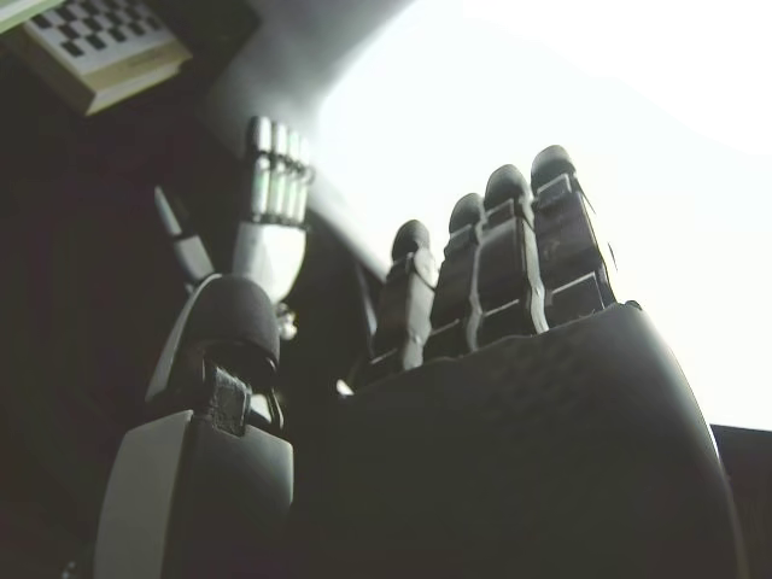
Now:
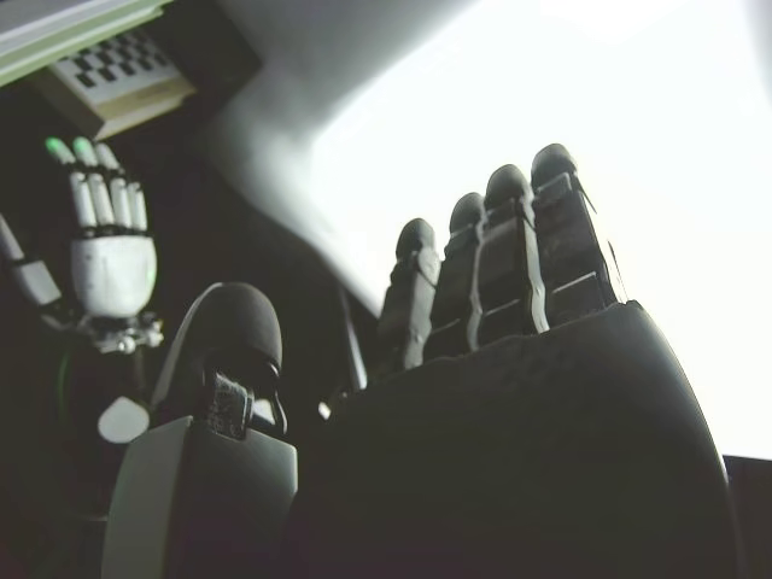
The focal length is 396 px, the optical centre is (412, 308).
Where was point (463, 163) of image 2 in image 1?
[480, 122]
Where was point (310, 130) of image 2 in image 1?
[314, 93]
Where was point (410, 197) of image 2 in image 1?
[423, 162]
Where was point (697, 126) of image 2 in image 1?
[750, 67]
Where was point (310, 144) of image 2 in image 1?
[315, 108]
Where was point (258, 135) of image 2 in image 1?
[261, 100]
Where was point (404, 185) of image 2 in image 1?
[417, 149]
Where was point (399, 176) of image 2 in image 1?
[411, 140]
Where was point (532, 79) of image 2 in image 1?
[557, 19]
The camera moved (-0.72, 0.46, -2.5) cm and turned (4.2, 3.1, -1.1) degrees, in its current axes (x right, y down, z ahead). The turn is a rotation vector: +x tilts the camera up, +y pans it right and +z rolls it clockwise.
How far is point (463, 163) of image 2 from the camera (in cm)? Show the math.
In image 1: (480, 122)
Lens distortion: small
Without the rotation = (480, 122) rotated by (-4.2, -3.1, 1.1) degrees = (460, 159)
Shift in y = 159 − 163 = -4 px, too small to triangulate
Depth ≈ 45.2 cm
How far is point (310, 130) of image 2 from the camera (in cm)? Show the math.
In image 1: (314, 93)
Lens distortion: small
Without the rotation = (314, 93) rotated by (-4.2, -3.1, 1.1) degrees = (299, 124)
Shift in x = 299 − 310 = -11 px
Pixels from centre = 299 − 412 = -113 px
Depth = (focal length × move right − pixels from centre × move ahead) / shift = (396 × (-0.72) − (-113) × (-2.5)) / (-11) = (-285.12 − 282.5) / (-11) = -567.62 / (-11) = 51.6 cm
